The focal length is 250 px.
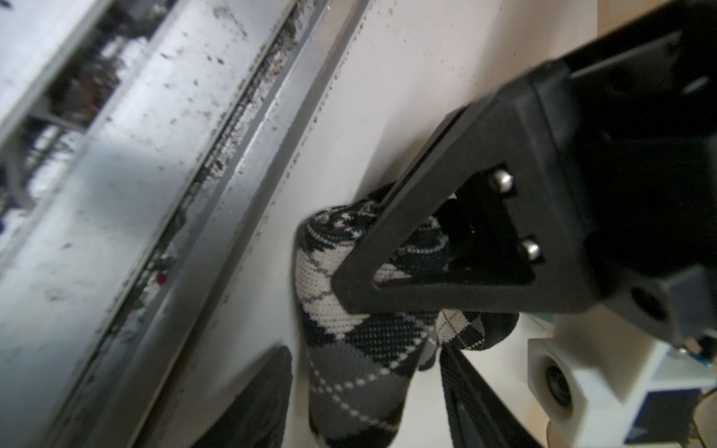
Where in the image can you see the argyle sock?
(357, 364)

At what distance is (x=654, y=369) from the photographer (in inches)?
3.33

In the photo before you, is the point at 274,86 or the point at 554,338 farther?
the point at 554,338

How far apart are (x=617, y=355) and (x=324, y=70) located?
146mm

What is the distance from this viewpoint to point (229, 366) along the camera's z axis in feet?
0.29

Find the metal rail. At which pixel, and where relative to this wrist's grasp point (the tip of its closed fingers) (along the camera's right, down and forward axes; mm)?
(174, 193), offset (-52, -57, -25)

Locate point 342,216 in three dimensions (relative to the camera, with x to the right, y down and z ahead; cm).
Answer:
(-1.0, 0.0, 9.7)

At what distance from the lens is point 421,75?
13.6cm

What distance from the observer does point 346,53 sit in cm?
10.3

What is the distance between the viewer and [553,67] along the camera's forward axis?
0.06 metres

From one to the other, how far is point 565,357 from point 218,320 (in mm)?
133

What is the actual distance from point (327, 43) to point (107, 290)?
0.10 m

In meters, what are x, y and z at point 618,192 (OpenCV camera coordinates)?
(0.061, -0.006, 0.061)

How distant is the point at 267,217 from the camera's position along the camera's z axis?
9.0cm

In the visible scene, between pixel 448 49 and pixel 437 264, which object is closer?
pixel 437 264

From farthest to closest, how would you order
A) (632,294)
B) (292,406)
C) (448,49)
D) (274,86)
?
(448,49) > (292,406) > (274,86) > (632,294)

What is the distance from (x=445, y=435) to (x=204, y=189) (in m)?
0.28

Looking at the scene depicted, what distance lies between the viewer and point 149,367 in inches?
2.82

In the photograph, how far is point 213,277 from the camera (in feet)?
0.26
